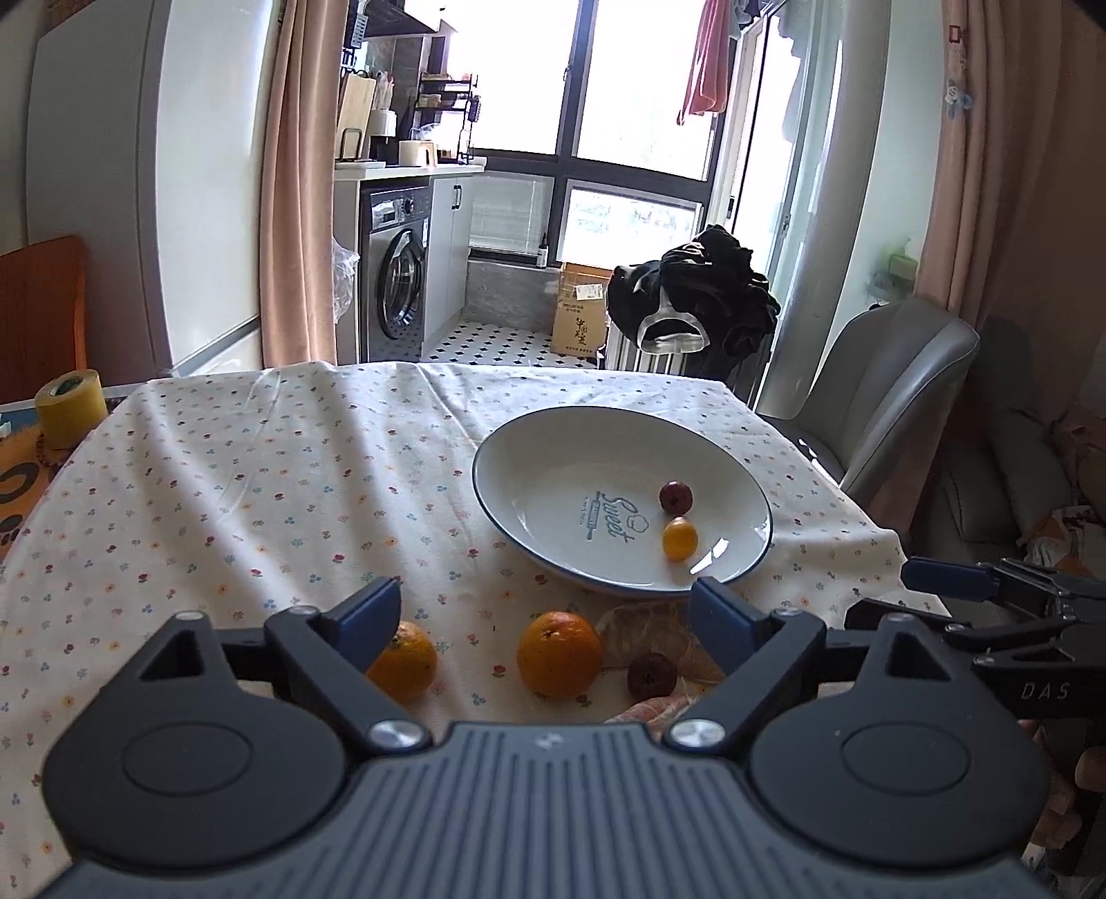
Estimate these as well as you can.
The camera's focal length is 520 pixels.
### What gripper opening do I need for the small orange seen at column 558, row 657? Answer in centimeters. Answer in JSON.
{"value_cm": 4.2}

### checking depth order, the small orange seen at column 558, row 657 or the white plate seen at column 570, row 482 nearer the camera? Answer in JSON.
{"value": "small orange"}

